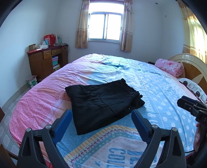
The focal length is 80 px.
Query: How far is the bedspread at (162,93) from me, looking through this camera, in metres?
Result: Roughly 0.43 m.
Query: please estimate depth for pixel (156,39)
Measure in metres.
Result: About 1.65 m from the camera.
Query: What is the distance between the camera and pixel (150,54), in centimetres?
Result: It's 193 cm away.
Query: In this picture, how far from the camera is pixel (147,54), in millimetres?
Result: It's about 1958 mm away.
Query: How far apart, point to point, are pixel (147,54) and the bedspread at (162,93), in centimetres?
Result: 212 cm or so.
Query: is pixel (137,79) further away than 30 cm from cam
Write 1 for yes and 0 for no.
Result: 1
